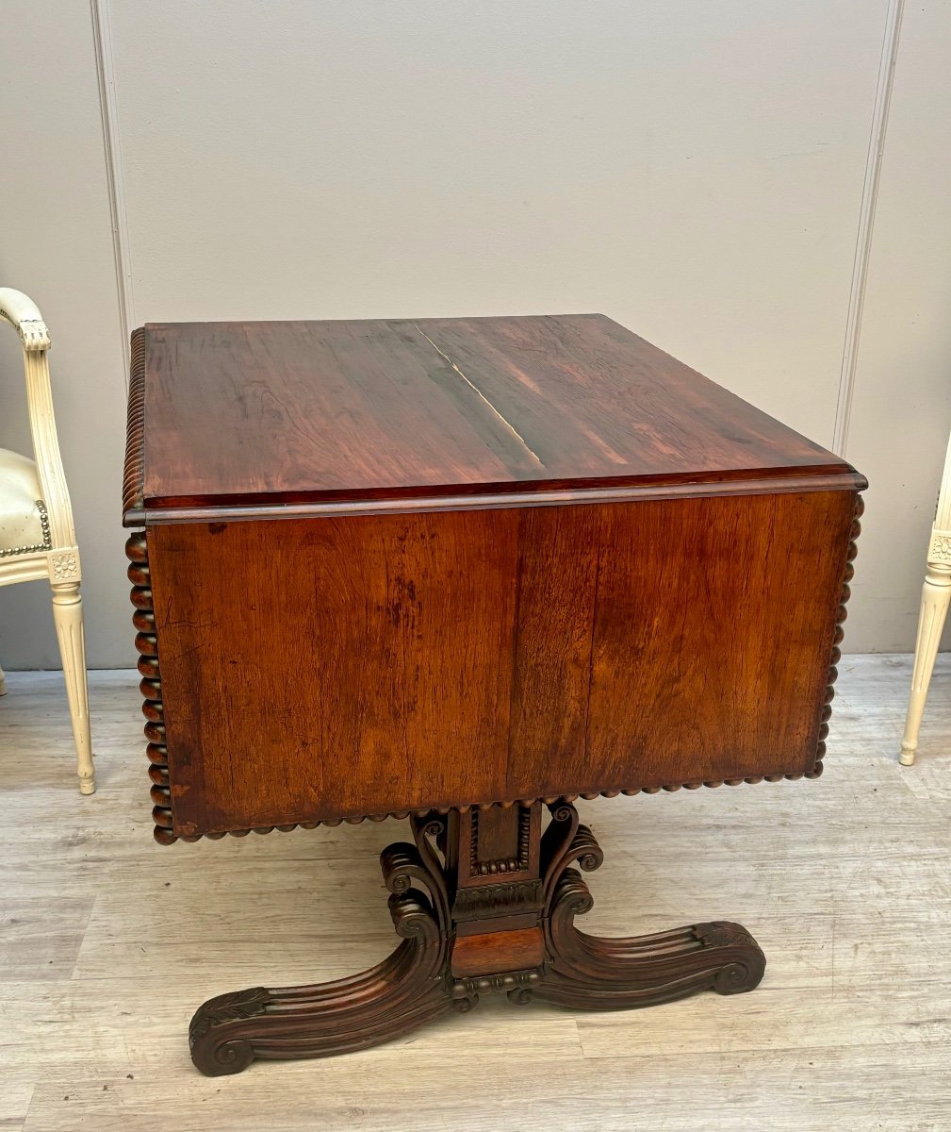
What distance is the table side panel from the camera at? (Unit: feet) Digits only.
6.3

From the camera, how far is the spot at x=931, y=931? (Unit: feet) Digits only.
8.0

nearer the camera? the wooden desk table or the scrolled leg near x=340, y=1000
wooden desk table

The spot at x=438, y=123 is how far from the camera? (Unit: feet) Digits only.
9.6

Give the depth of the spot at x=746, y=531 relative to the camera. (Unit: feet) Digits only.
6.3

